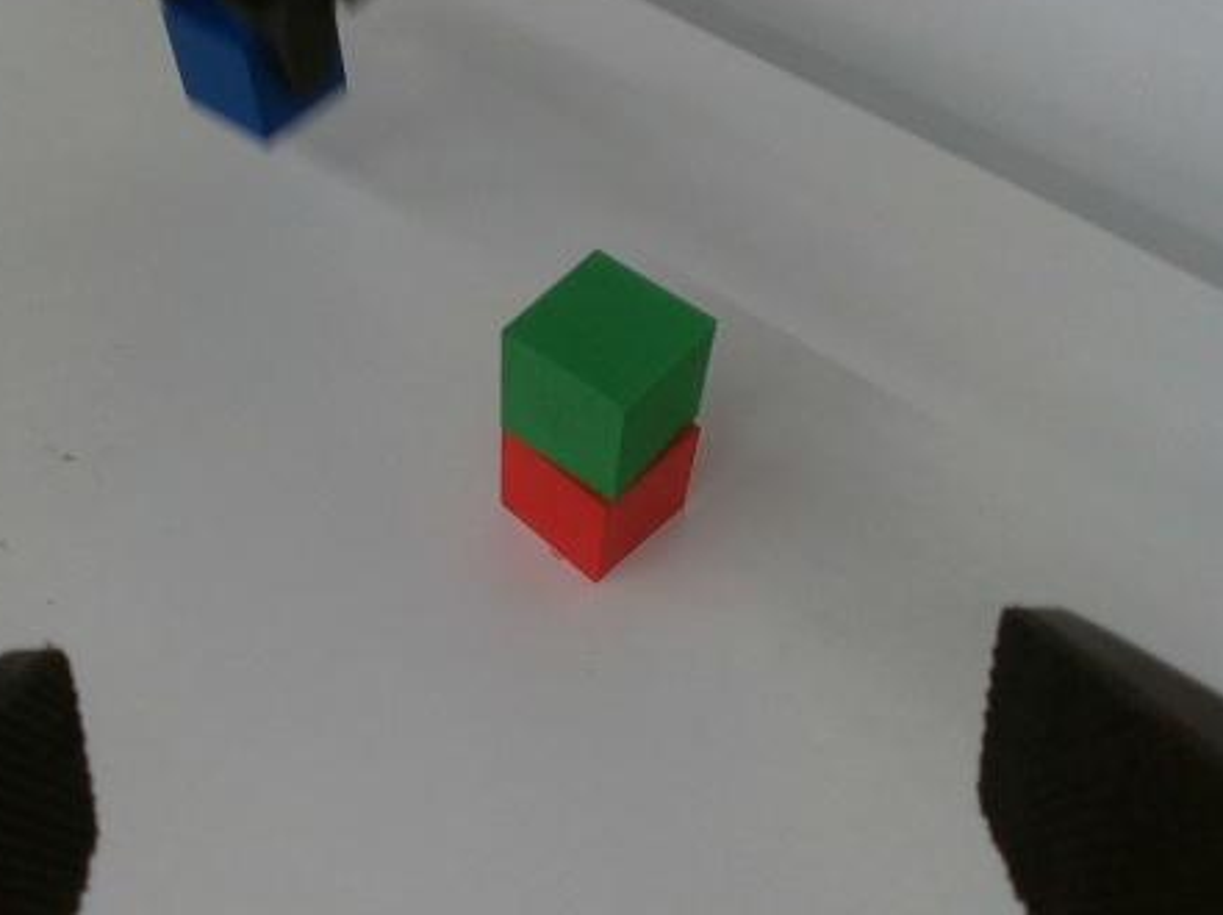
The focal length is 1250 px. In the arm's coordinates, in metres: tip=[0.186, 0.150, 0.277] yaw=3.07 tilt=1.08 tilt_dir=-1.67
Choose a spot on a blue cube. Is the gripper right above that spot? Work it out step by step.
Blue cube: at (248, 56)
Where the gripper would land: below the picture
Offset right in the picture ≈ -0.097 m
Offset up in the picture ≈ 0.391 m
Picture right, in the arm's axes = (cos(yaw), sin(yaw)) = (cos(3.07), sin(3.07)) = (-0.997, 0.072)
Picture up, in the arm's axes = (-sin(yaw), cos(yaw)) = (-0.072, -0.997)
Move = offset right · picture right + offset up · picture up = -0.097 · (-0.997, 0.072) + 0.391 · (-0.072, -0.997) = (0.069, -0.397) m
Goal = tip + move = (0.186, 0.150) + (0.069, -0.397) = (0.255, -0.247) m
Length of the move = √(0.069² + (-0.397)²) = 0.403 m
Lined up (within 0.02 m)? 0.403 ≥ 0.02, so no
